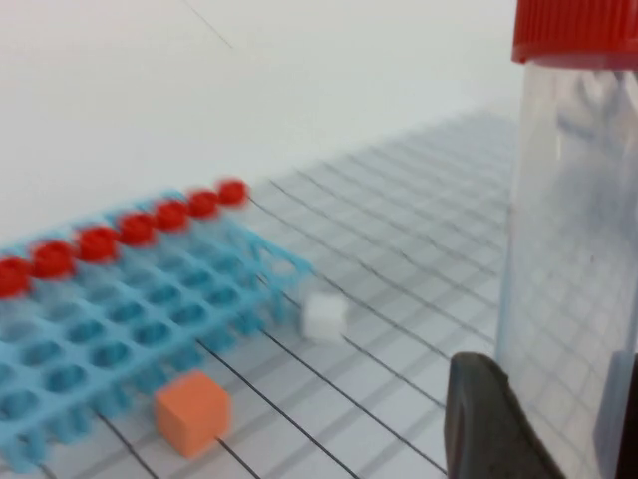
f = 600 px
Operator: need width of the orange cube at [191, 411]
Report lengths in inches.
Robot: Best guess: 2.0 inches.
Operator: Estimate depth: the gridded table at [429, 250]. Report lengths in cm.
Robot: Looks like 68.5 centimetres.
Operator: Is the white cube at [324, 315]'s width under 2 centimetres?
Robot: No
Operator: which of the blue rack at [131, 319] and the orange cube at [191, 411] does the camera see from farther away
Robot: The blue rack is more distant.
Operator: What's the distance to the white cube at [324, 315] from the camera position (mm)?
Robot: It's roughly 516 millimetres from the lens.
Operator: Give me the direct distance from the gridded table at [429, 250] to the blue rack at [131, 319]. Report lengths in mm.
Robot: roughly 347 millimetres
